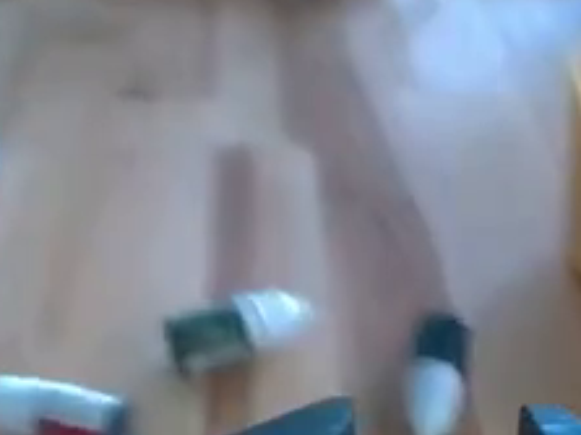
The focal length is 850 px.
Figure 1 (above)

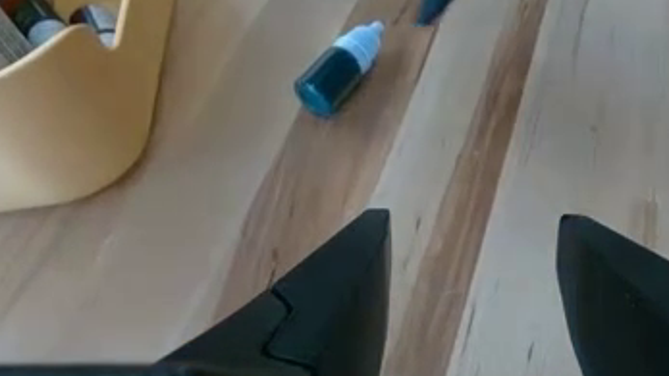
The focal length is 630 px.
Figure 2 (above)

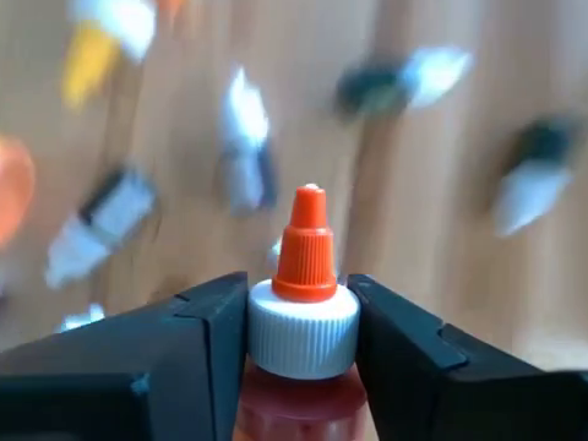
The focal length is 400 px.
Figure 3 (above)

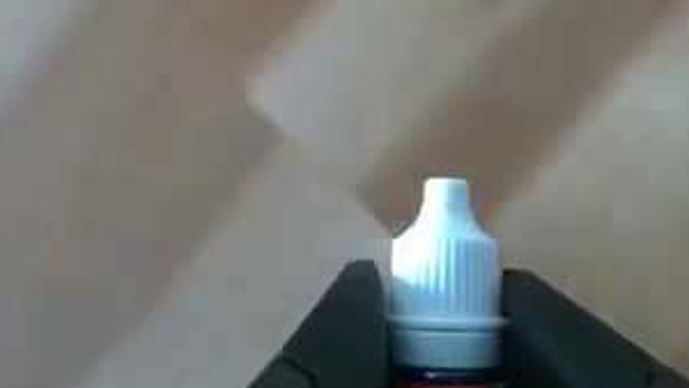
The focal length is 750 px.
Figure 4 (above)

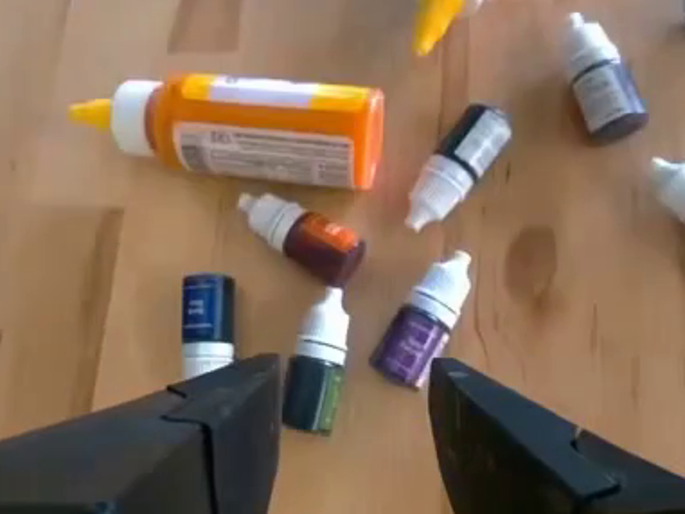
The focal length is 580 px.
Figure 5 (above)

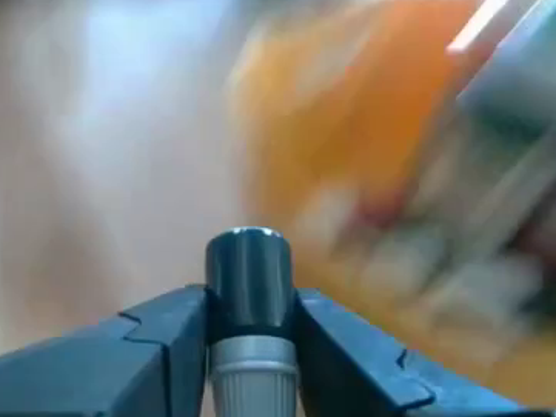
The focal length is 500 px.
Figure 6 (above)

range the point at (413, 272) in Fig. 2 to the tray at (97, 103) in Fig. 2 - 12.4 centimeters
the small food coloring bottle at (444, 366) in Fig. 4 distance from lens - 8.9 centimeters
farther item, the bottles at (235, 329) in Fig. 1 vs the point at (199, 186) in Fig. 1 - the point at (199, 186) in Fig. 1
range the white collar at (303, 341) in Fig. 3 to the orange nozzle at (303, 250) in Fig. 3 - 1.9 centimeters
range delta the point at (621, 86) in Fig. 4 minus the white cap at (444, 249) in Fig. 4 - 2.3 centimeters
